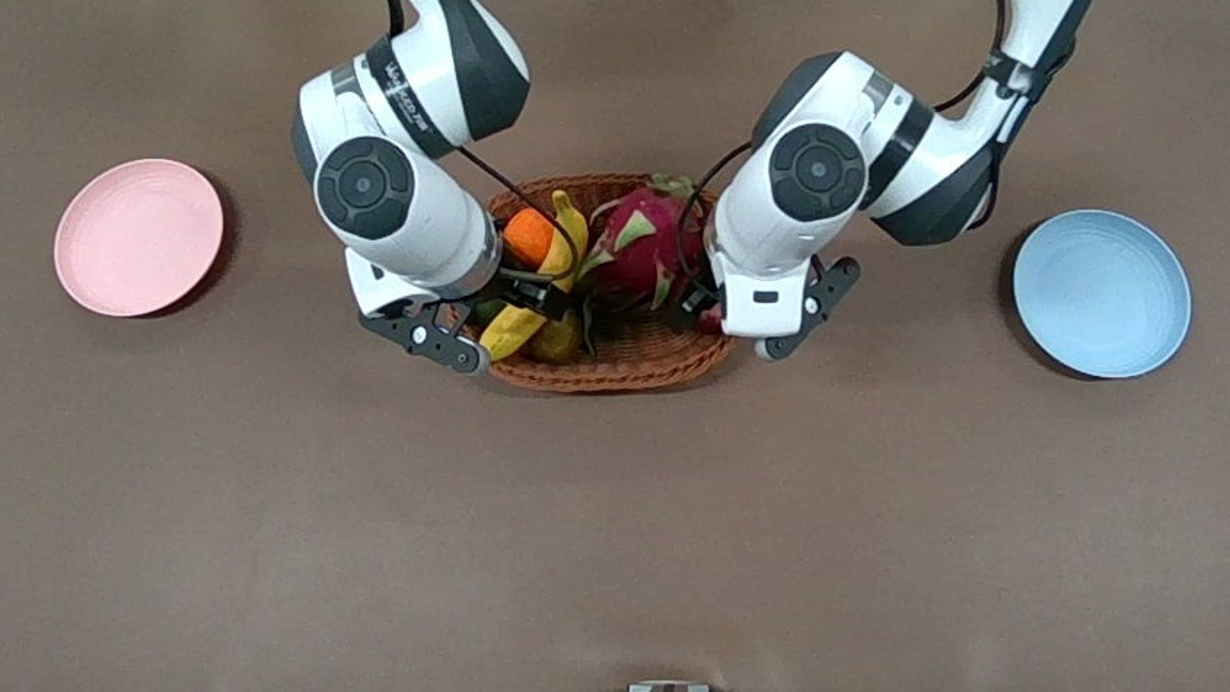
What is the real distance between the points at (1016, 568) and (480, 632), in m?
0.562
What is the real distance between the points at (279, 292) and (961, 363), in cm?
79.3
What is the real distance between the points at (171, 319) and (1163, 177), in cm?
118.9
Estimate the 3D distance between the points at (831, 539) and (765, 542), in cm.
6.9
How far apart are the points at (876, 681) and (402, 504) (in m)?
0.525
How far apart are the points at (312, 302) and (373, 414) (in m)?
0.157
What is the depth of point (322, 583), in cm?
101.4
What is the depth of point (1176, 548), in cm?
100.9
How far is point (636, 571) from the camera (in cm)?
101.0
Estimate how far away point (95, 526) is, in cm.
103.3
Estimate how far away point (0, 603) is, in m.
1.007
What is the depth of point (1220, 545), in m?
1.011
